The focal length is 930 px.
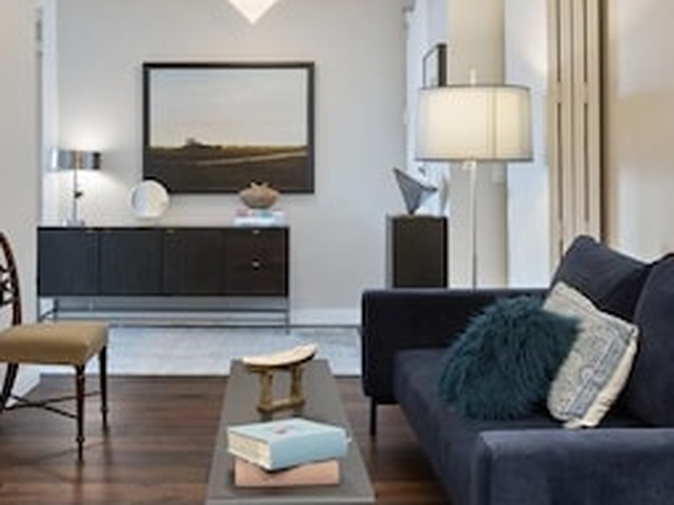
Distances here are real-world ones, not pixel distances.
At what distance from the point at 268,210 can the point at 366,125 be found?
105 cm

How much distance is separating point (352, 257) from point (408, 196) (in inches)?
65.6

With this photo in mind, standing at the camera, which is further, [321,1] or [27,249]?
[321,1]

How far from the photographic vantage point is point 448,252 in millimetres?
5455

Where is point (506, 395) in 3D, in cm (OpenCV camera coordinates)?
(48, 40, 269)

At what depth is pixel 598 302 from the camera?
3016 mm

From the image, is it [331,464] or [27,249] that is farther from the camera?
[27,249]

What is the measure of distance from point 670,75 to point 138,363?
354 cm

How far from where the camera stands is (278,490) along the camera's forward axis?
215cm

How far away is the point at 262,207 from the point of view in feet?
24.3

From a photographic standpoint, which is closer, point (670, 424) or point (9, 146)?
point (670, 424)

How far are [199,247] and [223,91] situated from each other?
136cm

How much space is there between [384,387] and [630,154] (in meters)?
1.52

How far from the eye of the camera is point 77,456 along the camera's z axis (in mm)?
3762

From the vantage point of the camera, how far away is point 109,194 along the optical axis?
24.5 feet

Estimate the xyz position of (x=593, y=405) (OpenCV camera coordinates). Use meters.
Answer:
(0.69, 0.41, 2.57)

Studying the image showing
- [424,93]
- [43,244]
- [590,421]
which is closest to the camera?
[590,421]

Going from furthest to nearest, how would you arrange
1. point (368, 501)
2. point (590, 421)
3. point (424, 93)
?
1. point (424, 93)
2. point (590, 421)
3. point (368, 501)

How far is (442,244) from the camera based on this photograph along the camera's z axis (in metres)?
5.27

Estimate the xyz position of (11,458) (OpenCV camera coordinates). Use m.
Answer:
(-1.30, 0.82, 3.71)

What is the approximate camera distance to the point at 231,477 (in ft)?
7.40

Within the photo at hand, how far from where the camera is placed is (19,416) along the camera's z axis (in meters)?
4.37

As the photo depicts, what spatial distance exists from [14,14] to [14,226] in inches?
42.2
